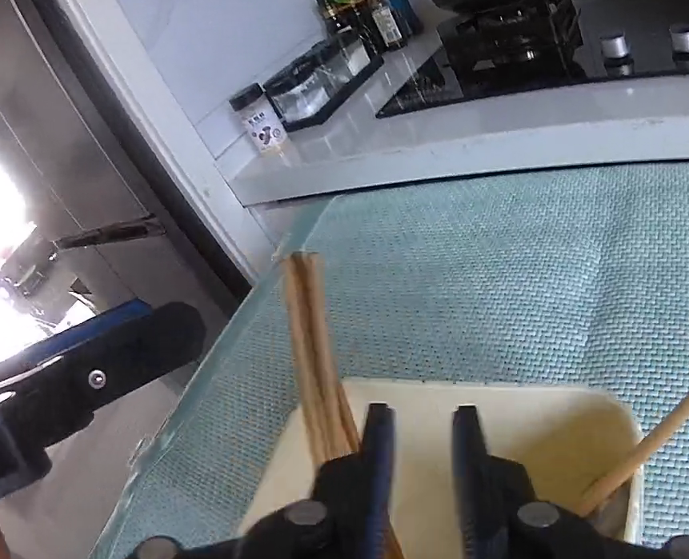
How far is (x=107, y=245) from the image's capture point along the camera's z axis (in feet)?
3.635

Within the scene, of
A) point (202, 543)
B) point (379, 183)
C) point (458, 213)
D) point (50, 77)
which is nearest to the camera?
point (202, 543)

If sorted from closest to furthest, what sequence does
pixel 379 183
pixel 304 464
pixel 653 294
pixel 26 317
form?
pixel 304 464 → pixel 653 294 → pixel 379 183 → pixel 26 317

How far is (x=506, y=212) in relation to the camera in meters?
0.464

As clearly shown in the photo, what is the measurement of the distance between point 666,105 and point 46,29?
0.854 m

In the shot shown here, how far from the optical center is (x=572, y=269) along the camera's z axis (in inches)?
14.70

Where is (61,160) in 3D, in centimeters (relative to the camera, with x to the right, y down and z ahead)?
(-61.7, -25.2, 91.1)

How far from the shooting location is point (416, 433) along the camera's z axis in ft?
0.743

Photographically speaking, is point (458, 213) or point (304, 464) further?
point (458, 213)

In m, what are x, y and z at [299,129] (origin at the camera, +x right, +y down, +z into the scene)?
(-0.078, -0.246, 0.786)

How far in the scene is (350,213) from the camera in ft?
2.013

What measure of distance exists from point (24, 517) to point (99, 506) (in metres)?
0.821

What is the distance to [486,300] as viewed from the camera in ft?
1.311

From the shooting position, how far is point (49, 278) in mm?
4447

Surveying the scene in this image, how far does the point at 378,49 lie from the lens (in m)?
0.940

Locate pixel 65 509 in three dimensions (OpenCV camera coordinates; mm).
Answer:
(-1523, 1175, 2088)

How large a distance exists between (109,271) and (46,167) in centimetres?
35.0

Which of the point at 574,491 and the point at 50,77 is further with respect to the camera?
the point at 50,77

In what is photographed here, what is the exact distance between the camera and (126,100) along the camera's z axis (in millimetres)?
634

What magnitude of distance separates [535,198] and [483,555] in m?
0.441

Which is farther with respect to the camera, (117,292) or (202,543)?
(117,292)

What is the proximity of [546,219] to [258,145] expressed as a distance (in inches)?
19.25

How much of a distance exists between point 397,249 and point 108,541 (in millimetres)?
435
